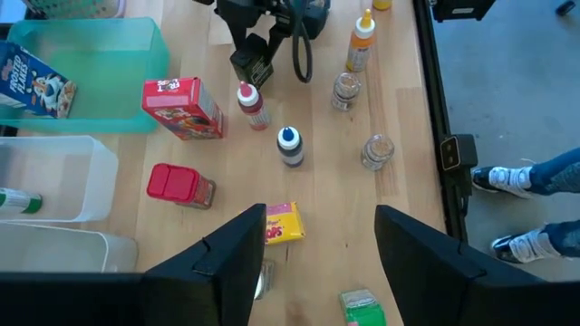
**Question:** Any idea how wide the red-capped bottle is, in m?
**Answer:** 0.031

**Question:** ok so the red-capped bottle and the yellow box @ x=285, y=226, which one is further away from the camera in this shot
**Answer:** red-capped bottle

